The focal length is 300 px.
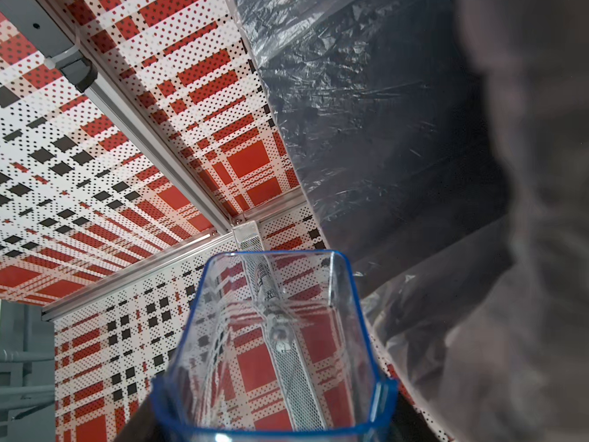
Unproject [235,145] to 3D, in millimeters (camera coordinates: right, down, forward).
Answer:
(-106, -124, 517)

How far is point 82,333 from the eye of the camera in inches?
27.29

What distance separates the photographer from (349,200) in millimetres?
221

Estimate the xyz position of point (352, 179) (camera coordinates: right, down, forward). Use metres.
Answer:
(0.042, -0.028, 0.223)

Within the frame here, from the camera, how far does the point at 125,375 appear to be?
644mm

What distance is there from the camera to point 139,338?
670mm

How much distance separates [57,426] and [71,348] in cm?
15.1

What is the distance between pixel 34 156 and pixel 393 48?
0.446 meters

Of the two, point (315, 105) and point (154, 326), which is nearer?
point (315, 105)

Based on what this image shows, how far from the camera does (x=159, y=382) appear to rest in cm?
6.9

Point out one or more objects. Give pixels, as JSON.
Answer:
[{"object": "clear blue-rimmed pencil sharpener tray", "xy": [274, 363]}]

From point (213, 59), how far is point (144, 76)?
0.295 feet

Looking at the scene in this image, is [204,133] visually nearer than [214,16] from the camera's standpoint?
No

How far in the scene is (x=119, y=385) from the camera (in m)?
0.638

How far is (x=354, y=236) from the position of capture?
0.213 m

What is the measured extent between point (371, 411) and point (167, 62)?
0.403m

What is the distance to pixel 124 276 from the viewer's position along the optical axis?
2.308ft
